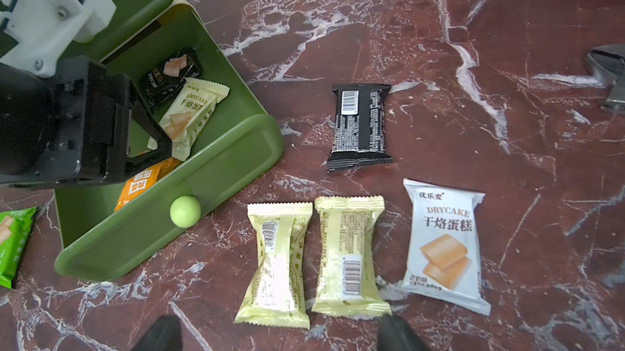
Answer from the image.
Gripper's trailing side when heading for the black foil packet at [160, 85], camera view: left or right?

Right

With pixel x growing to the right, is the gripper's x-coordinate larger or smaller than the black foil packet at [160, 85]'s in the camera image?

Larger

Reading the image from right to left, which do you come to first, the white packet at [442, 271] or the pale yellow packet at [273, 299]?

The white packet

